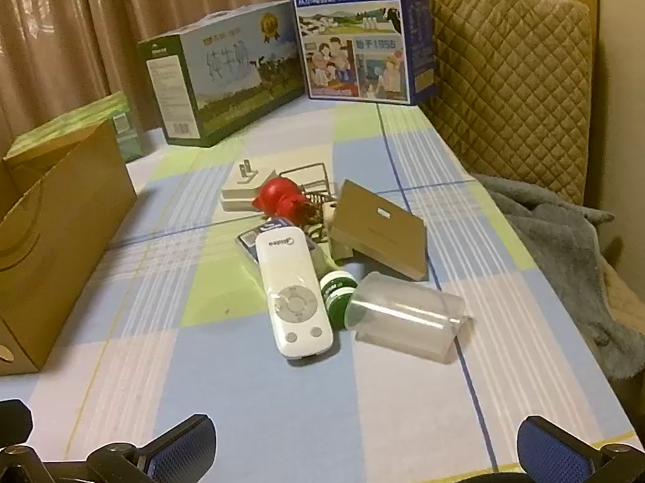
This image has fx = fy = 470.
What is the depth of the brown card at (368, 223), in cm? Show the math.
True size ≈ 8.7 cm
Edges: (336, 207), (425, 252)
Size in pixels = sqrt((425 - 336)^2 + (252 - 207)^2) = 100 px
Distance from the camera = focal length * true size / size in pixels = 470 * 8.7 / 100 = 40.9 cm
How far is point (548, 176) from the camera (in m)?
0.927
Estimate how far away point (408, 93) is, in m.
0.714
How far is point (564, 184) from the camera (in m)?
0.937
